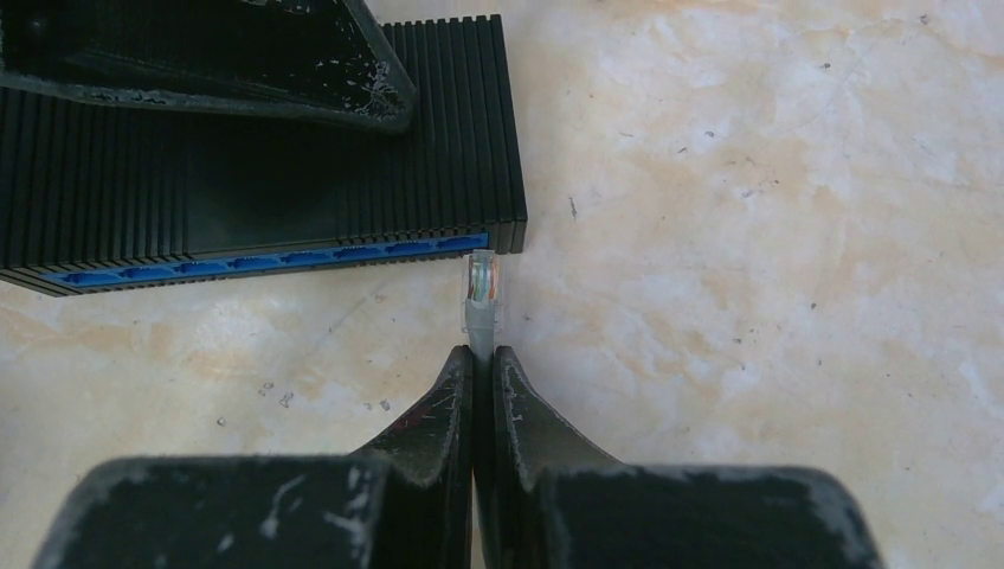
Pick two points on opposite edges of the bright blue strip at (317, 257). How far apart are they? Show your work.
True size ≈ 11.9 cm
Edges: (55, 282), (487, 242)
Apparent size = √((487 − 55)² + (282 − 242)²) = 434 px
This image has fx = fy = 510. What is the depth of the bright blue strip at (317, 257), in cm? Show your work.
Depth = focal length × true size ÷ apparent size = 510 × 11.9 ÷ 434 = 14.0 cm
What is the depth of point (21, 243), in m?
0.13
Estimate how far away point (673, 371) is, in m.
0.16
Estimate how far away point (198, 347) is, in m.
0.15
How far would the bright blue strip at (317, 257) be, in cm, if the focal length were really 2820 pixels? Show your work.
Depth = focal length × true size ÷ apparent size = 2820 × 11.9 ÷ 434 = 77.3 cm
